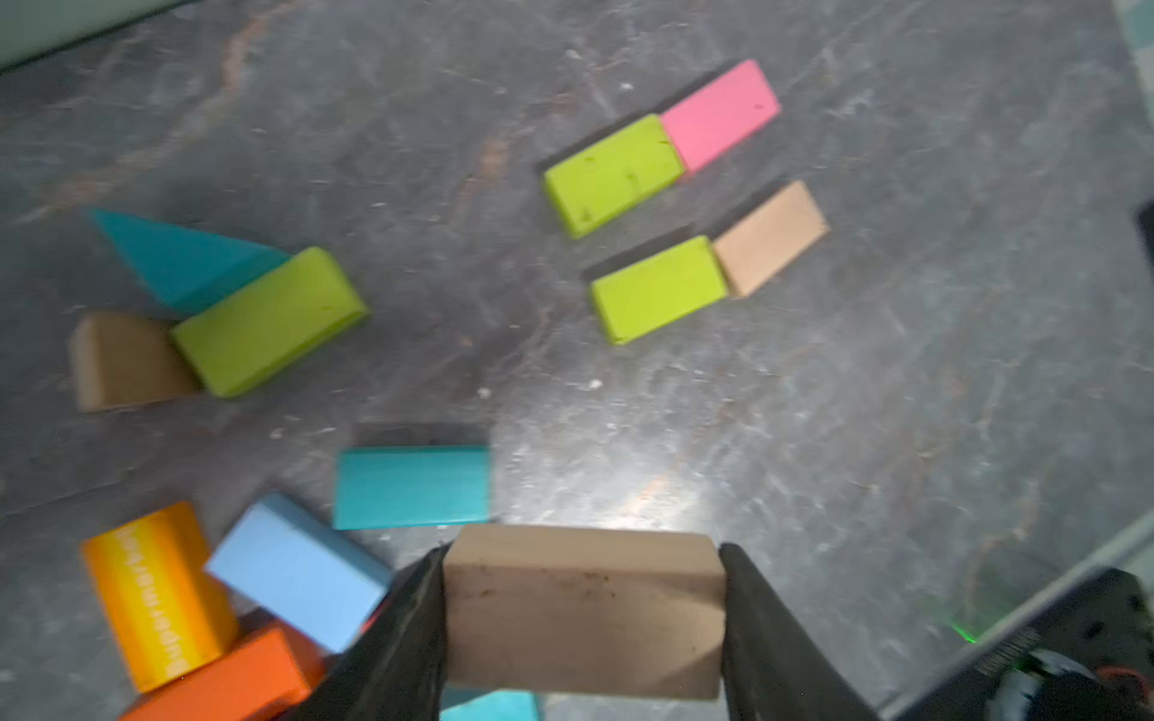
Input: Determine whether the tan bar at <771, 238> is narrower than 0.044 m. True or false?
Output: True.
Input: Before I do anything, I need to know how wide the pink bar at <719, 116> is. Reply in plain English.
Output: Looks like 0.031 m.
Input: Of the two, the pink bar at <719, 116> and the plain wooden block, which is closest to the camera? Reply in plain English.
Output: The plain wooden block.
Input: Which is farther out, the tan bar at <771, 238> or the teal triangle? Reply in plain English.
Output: The tan bar.
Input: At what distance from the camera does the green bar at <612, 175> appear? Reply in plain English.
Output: It's about 0.186 m away.
